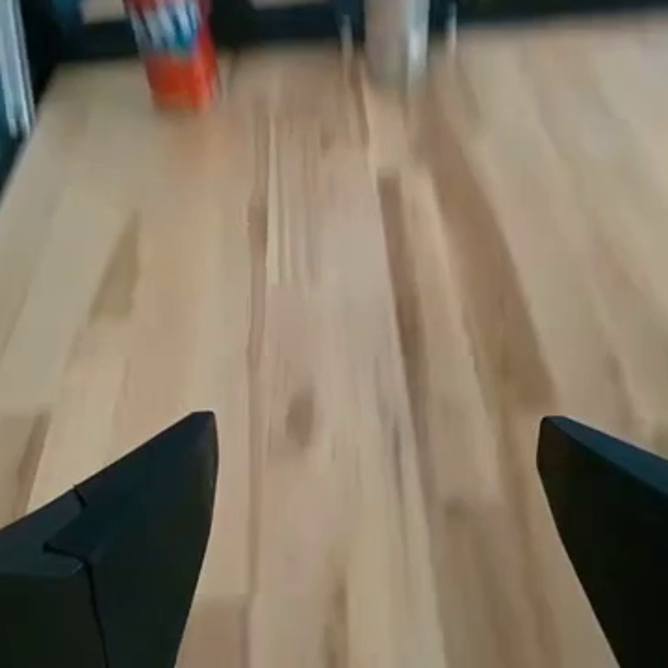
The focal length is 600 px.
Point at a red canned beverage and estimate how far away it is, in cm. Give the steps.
Pixel: (186, 75)
Edges: (143, 57), (213, 48)
Size in pixels = sqrt((213 - 143)**2 + (57 - 48)**2) = 71 px
Real size ~ 6.1 cm
Distance from the camera = focal length * real size / size in pixels = 600 * 6.1 / 71 = 51.5 cm
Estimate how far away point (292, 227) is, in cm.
46.4
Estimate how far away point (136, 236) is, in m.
0.47
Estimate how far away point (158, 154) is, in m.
0.53
